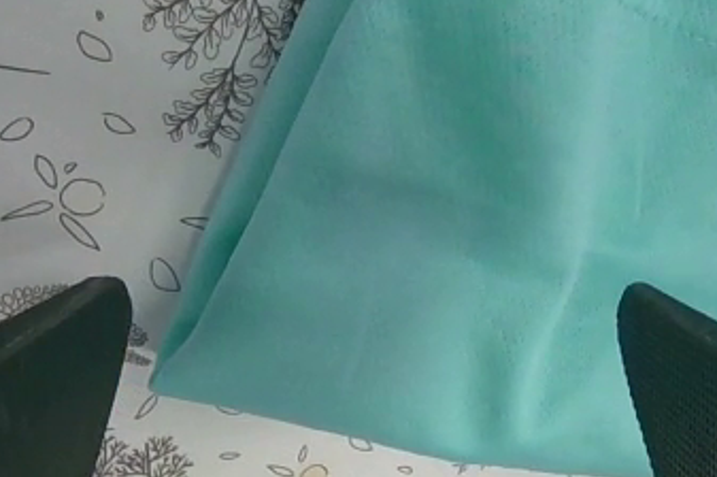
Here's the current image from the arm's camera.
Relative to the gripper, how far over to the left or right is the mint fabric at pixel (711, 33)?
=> In the left-right direction, the mint fabric at pixel (711, 33) is displaced from the claw by 7.8 cm to the right.
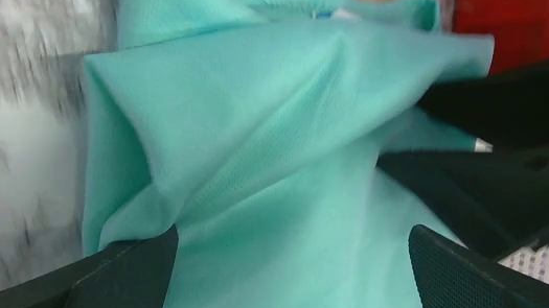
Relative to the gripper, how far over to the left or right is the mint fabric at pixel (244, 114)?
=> In the left-right direction, the mint fabric at pixel (244, 114) is displaced from the claw by 1.6 cm to the left.
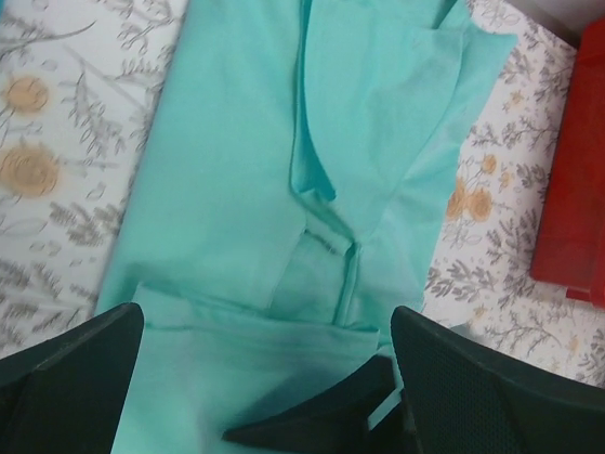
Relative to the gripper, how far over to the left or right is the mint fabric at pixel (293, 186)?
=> In the left-right direction, the mint fabric at pixel (293, 186) is displaced from the claw by 1.8 cm to the right.
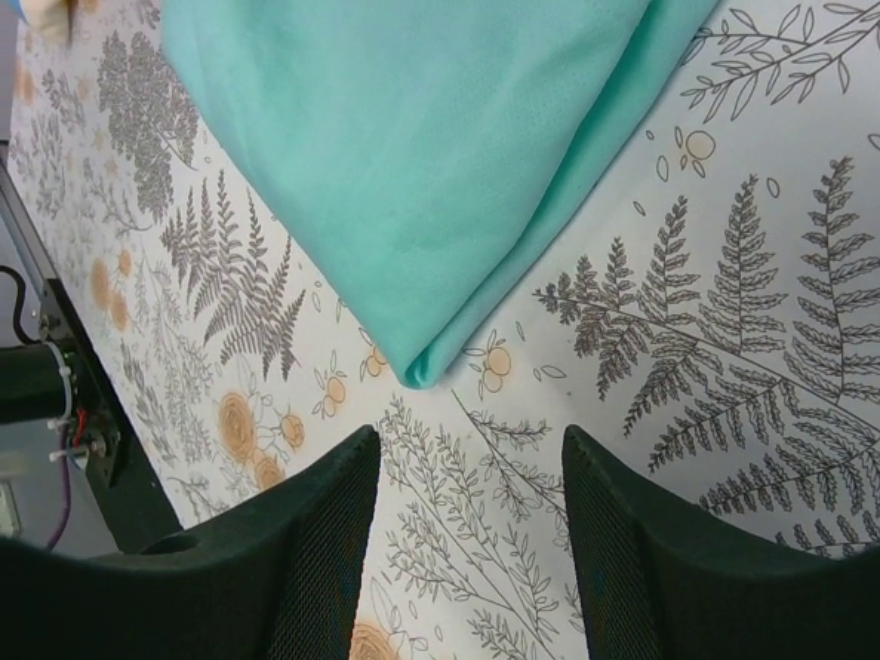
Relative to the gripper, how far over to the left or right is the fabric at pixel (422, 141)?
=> In the left-right direction, the fabric at pixel (422, 141) is displaced from the claw by 1.5 cm to the left.
